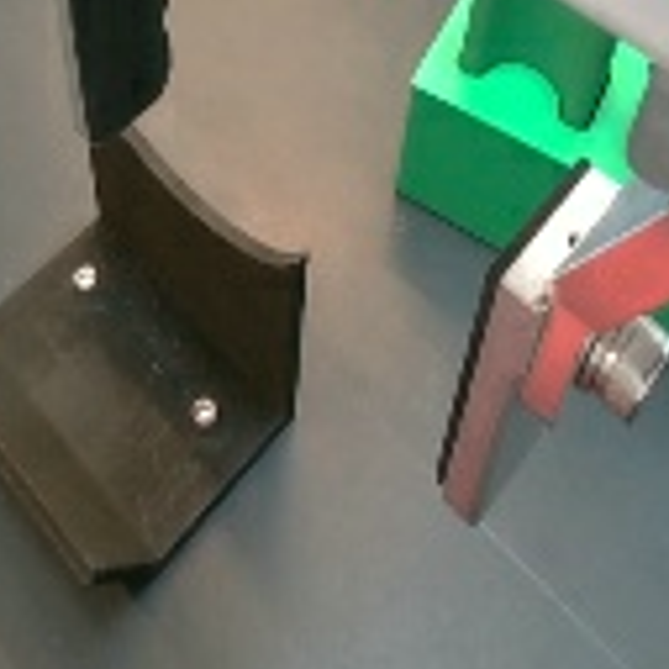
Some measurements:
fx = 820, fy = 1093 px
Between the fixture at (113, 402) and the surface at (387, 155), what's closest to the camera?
fixture at (113, 402)

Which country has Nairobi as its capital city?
Nairobi is the capital of Kenya.

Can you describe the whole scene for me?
A black angled part with two shiny screws is on the left, above a plain grey surface. At the upper right is a bright green part with a scooped-out recess. A flat metal plate with a red piece and a round metal fitting reaches in from the right.

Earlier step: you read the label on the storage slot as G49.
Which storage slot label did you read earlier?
The storage slot label you read was G49.

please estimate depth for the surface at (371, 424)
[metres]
0.348

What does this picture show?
It shows a black bracket with a curved upright wall, a green block-like part with a rounded cutout, and a red and metal mechanism over a grey surface.

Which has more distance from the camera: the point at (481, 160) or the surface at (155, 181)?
point at (481, 160)

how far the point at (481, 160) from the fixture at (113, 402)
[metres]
0.181

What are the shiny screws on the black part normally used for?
Fastening parts together

